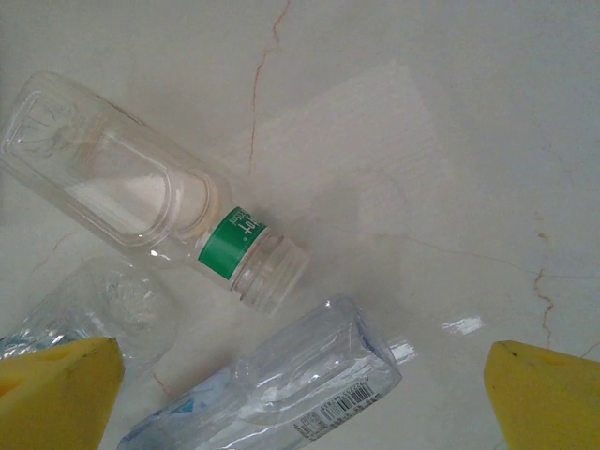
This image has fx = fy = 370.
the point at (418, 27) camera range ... 20.6 centimetres
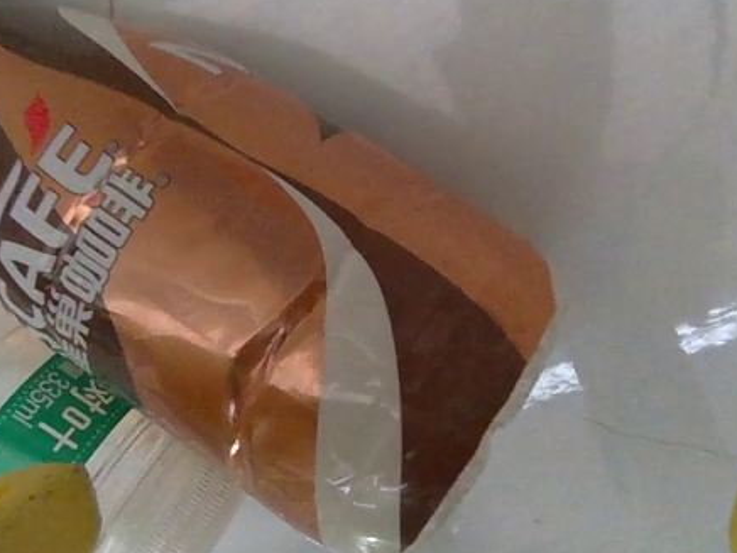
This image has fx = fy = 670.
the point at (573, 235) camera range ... 13.2 centimetres
